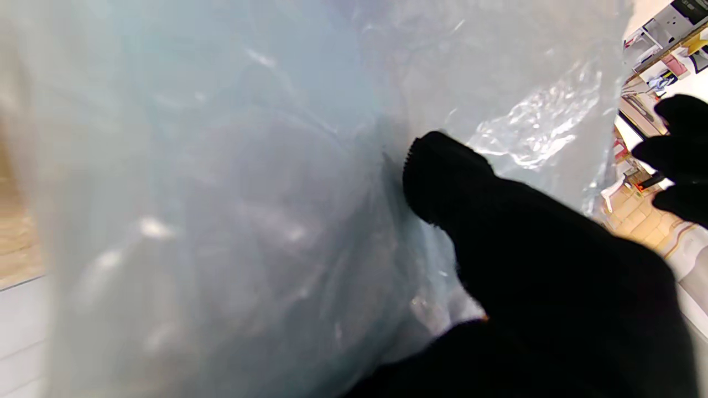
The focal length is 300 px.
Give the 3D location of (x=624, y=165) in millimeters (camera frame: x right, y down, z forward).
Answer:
(675, -81, 743)

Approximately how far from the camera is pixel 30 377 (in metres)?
0.231

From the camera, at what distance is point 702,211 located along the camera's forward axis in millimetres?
129

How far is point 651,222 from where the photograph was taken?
0.684m

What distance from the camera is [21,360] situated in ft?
0.759

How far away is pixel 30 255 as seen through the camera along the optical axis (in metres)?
0.216

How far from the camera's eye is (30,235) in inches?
7.79

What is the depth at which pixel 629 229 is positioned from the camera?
0.656 meters

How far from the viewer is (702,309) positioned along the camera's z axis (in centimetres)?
59.7

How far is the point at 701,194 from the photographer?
0.131 meters
